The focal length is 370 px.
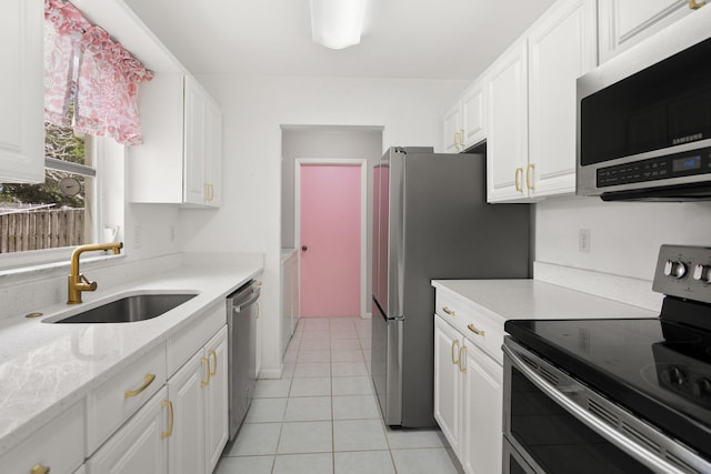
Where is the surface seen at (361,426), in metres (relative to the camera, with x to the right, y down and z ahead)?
(0.04, 1.15, 2.25)

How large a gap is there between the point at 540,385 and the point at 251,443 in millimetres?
1693

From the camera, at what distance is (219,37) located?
2.36 m

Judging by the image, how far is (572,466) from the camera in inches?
35.0

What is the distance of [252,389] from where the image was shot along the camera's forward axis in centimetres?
247

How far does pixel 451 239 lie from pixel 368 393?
1315 mm

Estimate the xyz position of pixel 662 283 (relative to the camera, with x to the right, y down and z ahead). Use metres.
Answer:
(1.02, 0.15, 1.23)

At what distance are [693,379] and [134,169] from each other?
2.58m

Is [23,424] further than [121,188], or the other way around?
[121,188]

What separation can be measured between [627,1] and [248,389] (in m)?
2.55

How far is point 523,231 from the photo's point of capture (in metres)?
2.20

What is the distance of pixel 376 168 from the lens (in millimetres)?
2699

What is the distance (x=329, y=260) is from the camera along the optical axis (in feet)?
16.0

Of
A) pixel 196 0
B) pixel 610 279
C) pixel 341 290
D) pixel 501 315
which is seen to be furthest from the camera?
pixel 341 290

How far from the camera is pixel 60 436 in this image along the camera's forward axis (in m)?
0.75

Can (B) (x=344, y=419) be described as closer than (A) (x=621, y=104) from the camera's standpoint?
No

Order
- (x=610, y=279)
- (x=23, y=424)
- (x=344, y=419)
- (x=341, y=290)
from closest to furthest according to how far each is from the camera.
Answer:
(x=23, y=424)
(x=610, y=279)
(x=344, y=419)
(x=341, y=290)

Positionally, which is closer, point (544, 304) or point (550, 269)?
point (544, 304)

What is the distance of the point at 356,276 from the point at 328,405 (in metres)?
2.50

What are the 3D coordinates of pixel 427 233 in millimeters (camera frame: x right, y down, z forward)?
(416, -19, 2156)

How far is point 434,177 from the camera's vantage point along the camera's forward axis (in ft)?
7.13

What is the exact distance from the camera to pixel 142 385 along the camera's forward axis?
1.07 meters

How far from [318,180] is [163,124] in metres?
2.69
